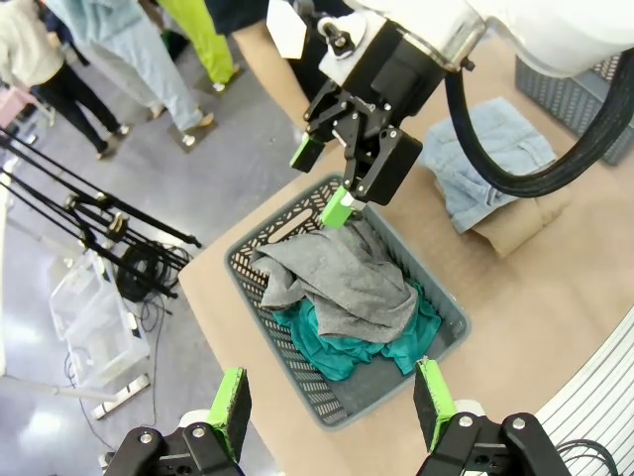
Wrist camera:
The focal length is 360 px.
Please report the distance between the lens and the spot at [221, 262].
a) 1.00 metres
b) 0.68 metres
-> b) 0.68 metres
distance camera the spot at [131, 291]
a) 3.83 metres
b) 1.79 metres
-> b) 1.79 metres
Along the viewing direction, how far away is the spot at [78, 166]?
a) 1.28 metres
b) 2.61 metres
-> b) 2.61 metres
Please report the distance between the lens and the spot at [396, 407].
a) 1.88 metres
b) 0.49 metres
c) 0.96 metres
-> b) 0.49 metres
